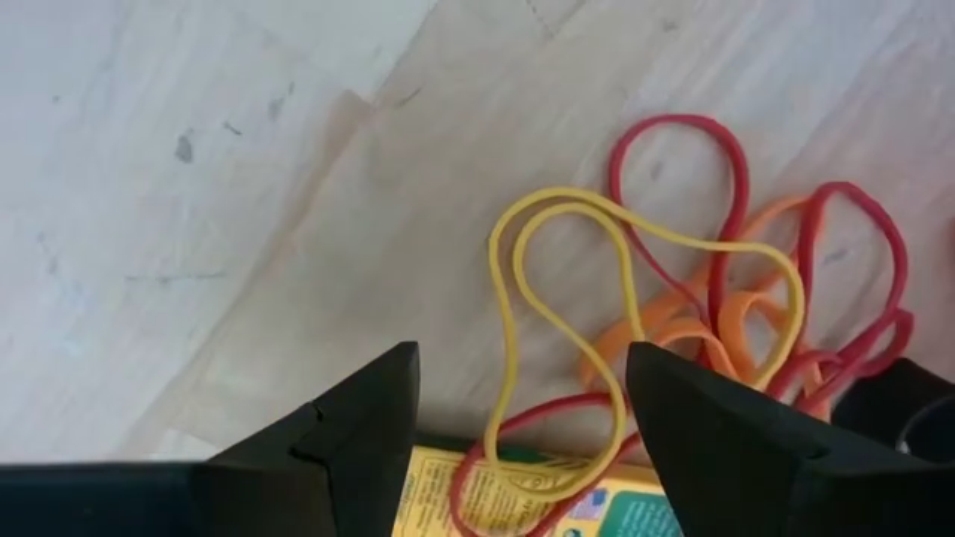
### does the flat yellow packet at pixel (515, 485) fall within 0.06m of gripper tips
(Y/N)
Y

